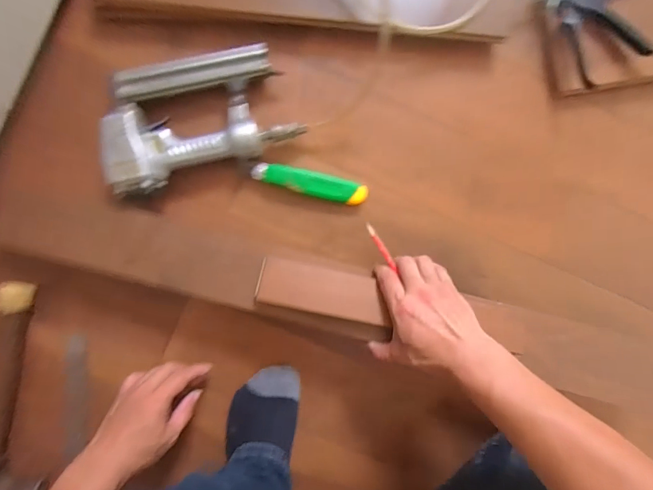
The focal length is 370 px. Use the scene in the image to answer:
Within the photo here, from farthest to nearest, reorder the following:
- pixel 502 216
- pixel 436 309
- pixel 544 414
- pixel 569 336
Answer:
pixel 502 216
pixel 569 336
pixel 436 309
pixel 544 414

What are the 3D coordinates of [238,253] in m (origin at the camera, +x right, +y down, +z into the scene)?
(-0.123, 0.011, 0.525)

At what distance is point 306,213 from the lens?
0.548 meters

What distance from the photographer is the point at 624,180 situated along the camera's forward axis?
56.5 centimetres

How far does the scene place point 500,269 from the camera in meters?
0.564

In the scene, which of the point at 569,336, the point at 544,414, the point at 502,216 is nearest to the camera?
the point at 544,414

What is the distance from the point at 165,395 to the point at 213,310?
0.458ft

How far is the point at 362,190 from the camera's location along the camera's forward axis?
52.7 cm

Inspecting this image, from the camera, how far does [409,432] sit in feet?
1.942

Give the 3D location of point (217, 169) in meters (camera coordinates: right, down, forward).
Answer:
(-0.155, -0.106, 0.530)

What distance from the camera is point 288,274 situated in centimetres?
47.3

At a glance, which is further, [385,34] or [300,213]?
[300,213]

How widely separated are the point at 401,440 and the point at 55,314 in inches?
21.20

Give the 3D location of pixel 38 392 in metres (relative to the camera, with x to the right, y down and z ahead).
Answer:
(-0.399, 0.204, 0.519)

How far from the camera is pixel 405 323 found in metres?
0.414

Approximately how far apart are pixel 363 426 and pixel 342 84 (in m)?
0.517

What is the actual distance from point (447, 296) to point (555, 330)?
16.7 cm

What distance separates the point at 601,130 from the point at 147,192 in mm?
651

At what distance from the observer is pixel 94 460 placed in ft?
1.334

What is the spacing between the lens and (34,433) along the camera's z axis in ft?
1.689

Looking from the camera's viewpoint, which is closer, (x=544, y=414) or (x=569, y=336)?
(x=544, y=414)

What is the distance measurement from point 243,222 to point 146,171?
13.9cm
